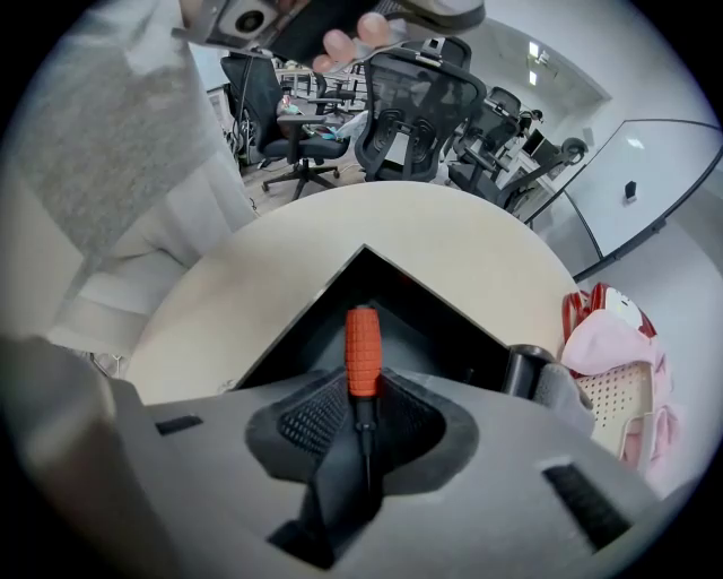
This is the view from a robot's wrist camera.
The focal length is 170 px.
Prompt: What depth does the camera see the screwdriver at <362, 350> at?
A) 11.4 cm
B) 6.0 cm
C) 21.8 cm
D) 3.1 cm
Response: A) 11.4 cm

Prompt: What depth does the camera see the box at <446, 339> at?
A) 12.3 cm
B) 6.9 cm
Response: A) 12.3 cm

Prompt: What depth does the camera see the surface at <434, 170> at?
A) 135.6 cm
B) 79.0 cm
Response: B) 79.0 cm

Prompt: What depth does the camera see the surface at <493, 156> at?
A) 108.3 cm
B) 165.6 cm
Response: A) 108.3 cm

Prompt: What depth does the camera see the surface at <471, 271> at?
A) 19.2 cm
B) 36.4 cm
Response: A) 19.2 cm

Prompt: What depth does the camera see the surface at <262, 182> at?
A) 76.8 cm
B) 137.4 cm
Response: B) 137.4 cm

